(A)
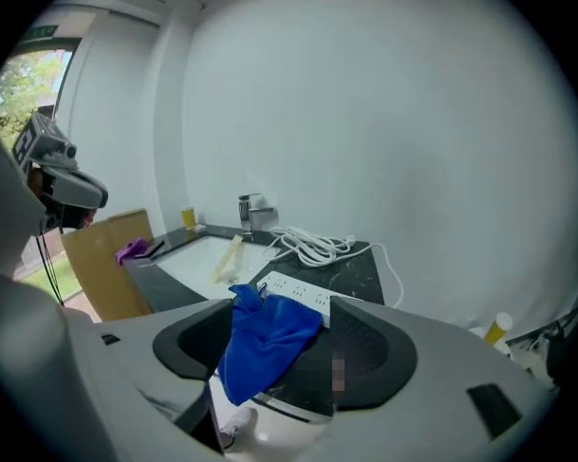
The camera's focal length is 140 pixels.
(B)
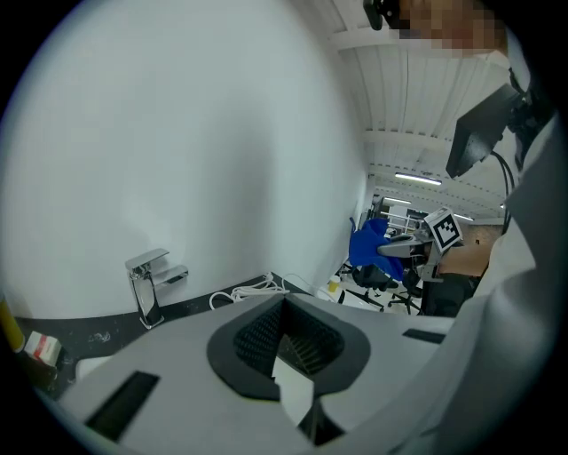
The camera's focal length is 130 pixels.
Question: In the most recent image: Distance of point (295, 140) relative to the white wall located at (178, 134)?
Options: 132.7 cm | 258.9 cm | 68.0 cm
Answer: 68.0 cm

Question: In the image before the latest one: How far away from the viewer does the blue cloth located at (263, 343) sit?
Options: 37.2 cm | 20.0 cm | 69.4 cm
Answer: 20.0 cm

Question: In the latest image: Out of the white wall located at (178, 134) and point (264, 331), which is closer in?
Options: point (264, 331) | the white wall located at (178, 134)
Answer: point (264, 331)

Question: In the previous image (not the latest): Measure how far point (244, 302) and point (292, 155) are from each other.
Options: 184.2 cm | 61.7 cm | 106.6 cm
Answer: 61.7 cm

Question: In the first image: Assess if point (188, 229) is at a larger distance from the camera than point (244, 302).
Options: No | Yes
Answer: Yes

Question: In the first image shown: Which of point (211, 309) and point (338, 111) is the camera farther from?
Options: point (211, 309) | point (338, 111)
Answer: point (338, 111)

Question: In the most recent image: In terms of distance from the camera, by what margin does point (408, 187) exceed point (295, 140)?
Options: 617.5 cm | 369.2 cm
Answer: 369.2 cm

